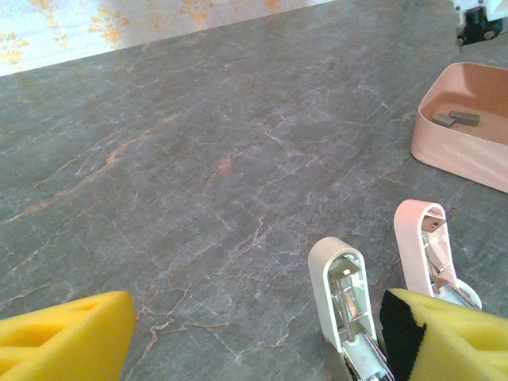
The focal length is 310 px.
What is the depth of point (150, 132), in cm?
33.1
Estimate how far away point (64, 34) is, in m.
0.45
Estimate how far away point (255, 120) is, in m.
0.34
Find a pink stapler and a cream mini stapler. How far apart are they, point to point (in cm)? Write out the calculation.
Pink stapler: at (421, 225), depth: about 15.7 cm
Cream mini stapler: at (353, 356), depth: about 15.4 cm
Gap across the image: about 7.4 cm
Depth gap = 15.7 - 15.4 = 0.3 cm
Straight-line distance = sqrt(gap across the image^2 + depth gap^2) = sqrt(7.4^2 + 0.3^2) = 7.4 cm
